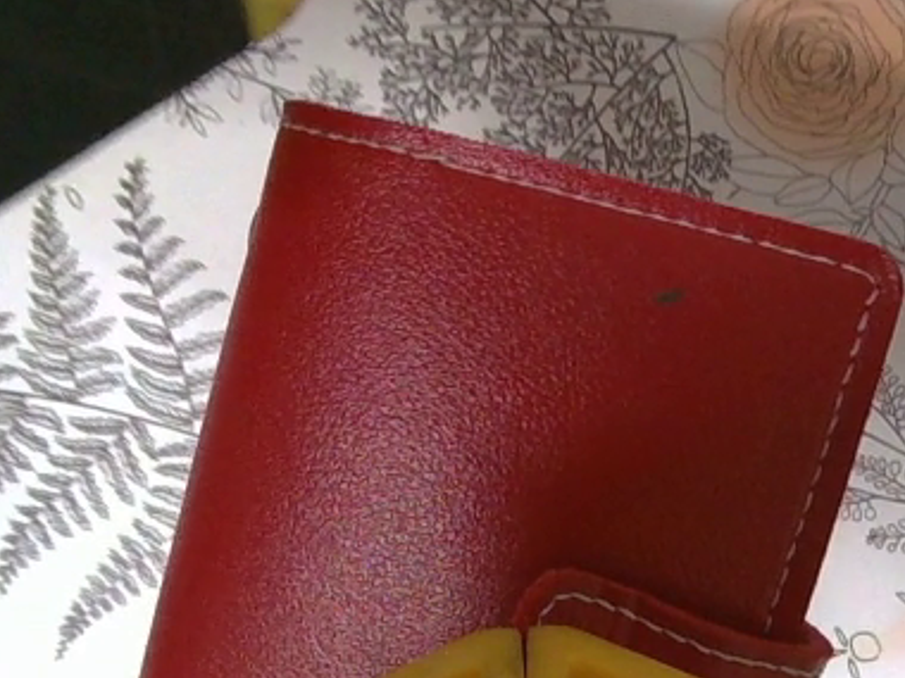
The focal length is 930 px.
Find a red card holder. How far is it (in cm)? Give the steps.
Pixel: (529, 391)
Opposite edges: (193, 474), (803, 617)
Size in pixels = √((803 − 193)² + (617 − 474)²) = 627 px
Real size ≈ 7.4 cm
Distance = focal length × real size / size in pixels = 930 × 7.4 / 627 = 11.0 cm
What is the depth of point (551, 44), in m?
0.184
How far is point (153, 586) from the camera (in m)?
0.188
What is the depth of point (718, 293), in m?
0.104
